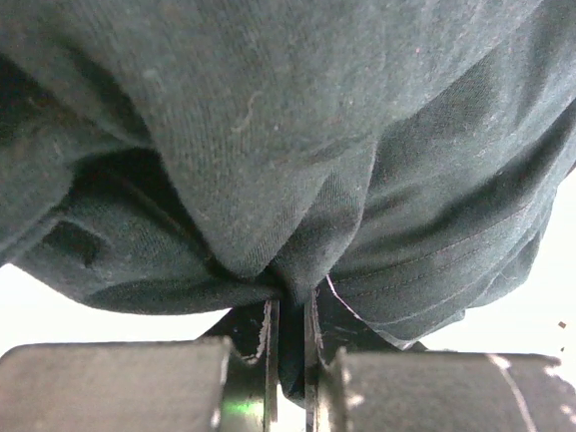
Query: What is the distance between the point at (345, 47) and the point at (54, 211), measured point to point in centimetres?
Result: 6.2 centimeters.
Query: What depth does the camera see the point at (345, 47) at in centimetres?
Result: 7.1 centimeters.
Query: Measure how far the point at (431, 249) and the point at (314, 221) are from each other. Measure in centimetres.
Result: 7.6 centimeters.
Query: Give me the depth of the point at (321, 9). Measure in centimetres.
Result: 6.4 centimeters.
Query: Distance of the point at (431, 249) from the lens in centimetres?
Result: 15.7 centimeters.
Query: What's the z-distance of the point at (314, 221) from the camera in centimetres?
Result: 10.3 centimeters.
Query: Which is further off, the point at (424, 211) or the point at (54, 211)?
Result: The point at (424, 211).
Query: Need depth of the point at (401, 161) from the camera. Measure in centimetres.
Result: 12.2 centimeters.
